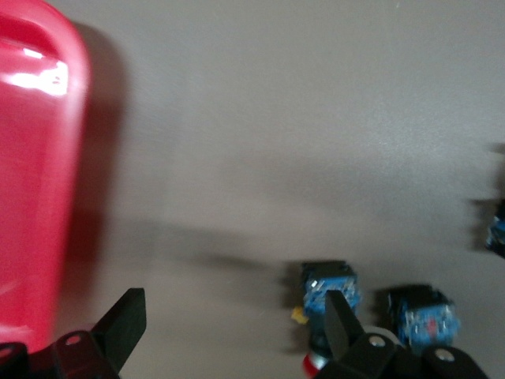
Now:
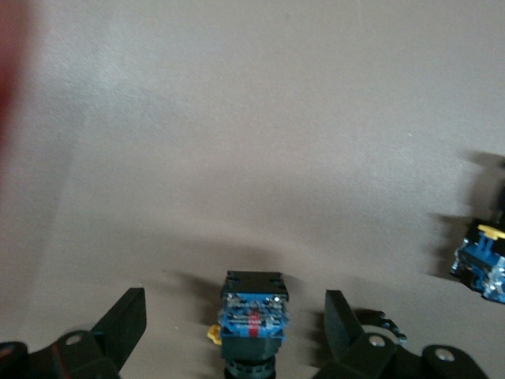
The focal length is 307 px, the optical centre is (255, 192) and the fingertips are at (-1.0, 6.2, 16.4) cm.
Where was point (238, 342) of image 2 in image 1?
[321, 319]
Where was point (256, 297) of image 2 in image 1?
[333, 281]
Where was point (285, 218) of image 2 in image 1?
[343, 215]
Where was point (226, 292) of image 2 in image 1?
[308, 280]
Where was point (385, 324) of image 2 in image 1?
[433, 296]
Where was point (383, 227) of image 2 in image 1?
[424, 215]
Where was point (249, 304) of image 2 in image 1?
[328, 288]
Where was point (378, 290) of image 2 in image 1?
[426, 267]
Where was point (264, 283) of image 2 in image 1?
[335, 270]
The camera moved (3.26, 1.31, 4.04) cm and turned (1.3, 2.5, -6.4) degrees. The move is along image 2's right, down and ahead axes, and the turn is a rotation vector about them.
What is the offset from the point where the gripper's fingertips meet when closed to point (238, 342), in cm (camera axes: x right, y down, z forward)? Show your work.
Same point in image 1: (321, 319)
Lens distortion: small
With the camera's turn undone = (321, 319) rotated by (-1.3, -2.5, 6.4) degrees = (293, 332)
Parallax in x = 293 − 238 = 55 px
Pixels from centre = 293 − 255 = 38 px
Depth = (focal length × move right − pixels from centre × move ahead) / parallax = (307 × 3.26 − 38 × 4.04) / 55 = (1000.82 − 153.52) / 55 = 847.3 / 55 = 15.4 cm
Right of the camera = (x − centre x) × depth / focal length = (238 − 255) × 15.4 / 307 = -0.9 cm
Down from the camera = (y − centre y) × depth / focal length = (342 − 192) × 15.4 / 307 = 7.5 cm
From the fingertips = (right, down, depth) − fingertips = (-0.9, 7.5, 15.4) − (-1.0, 6.2, 16.4) = (0.1, 1.3, -1.0) cm
Between the fingers? maybe
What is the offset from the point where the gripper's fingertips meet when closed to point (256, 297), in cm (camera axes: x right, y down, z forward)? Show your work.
Same point in image 1: (333, 281)
Lens distortion: small
With the camera's turn undone = (333, 281) rotated by (-1.3, -2.5, 6.4) degrees = (309, 295)
Parallax in x = 309 − 256 = 53 px
Pixels from centre = 309 − 255 = 54 px
Depth = (focal length × move right − pixels from centre × move ahead) / parallax = (307 × 3.26 − 54 × 4.04) / 53 = (1000.82 − 218.16) / 53 = 782.66 / 53 = 14.8 cm
Right of the camera = (x − centre x) × depth / focal length = (256 − 255) × 14.8 / 307 = 0.0 cm
Down from the camera = (y − centre y) × depth / focal length = (297 − 192) × 14.8 / 307 = 5.1 cm
From the fingertips = (right, down, depth) − fingertips = (0.0, 5.1, 14.8) − (-1.0, 6.2, 16.4) = (1.0, -1.1, -1.6) cm
Between the fingers? maybe
